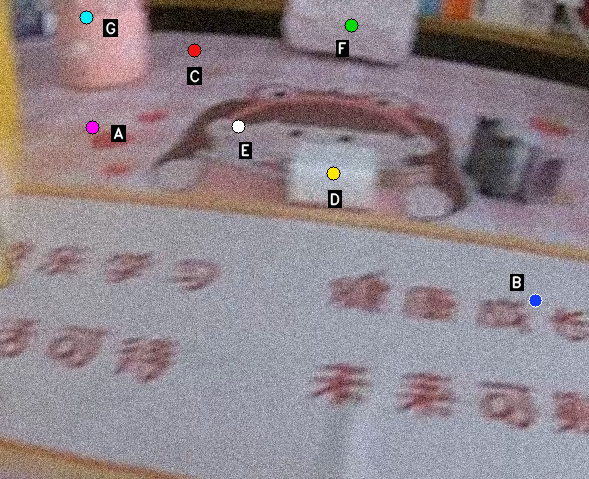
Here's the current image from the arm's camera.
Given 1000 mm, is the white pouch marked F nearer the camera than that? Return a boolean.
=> true
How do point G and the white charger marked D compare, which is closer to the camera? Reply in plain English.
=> The white charger marked D, by the look of it.
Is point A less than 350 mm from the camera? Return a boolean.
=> false
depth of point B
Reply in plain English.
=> 324 mm, roughly.
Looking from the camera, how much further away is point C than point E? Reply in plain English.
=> Close to 163 mm.
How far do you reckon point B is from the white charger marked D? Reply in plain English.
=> That's roughly 135 mm.
